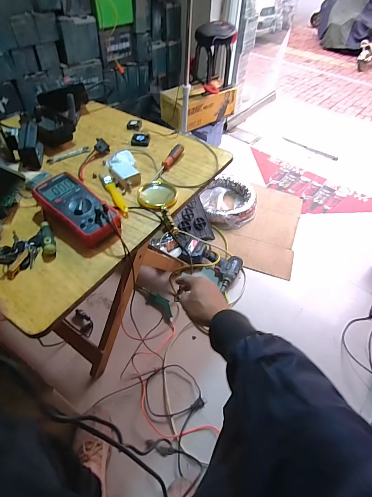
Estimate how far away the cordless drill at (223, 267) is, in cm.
120.6
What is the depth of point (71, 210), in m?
0.55
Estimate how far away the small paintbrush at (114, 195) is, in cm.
66.0
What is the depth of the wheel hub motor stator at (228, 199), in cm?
145.9
